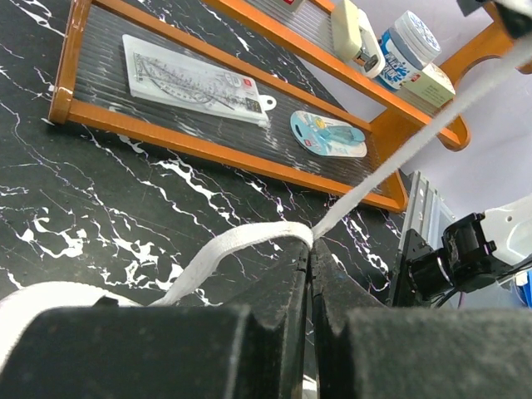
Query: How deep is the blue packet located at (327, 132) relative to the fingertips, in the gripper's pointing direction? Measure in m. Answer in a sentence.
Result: Counting only the direction the gripper points, the blue packet located at (327, 132) is ahead of the jaw tips by 0.356 m.
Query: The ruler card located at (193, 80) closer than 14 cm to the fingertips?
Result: No
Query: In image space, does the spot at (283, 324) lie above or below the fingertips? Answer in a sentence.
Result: The spot at (283, 324) appears below the fingertips in the picture.
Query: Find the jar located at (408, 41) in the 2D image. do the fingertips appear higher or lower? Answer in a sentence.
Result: In the 2D image, the fingertips appear lower than the jar located at (408, 41).
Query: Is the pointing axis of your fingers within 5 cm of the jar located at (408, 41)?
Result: No
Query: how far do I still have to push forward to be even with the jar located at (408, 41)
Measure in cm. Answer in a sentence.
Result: The approach-axis offset between the TCP and the jar located at (408, 41) is 31.7 cm.
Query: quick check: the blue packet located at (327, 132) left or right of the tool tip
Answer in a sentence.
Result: In this image, the blue packet located at (327, 132) sits on the gripper's right.
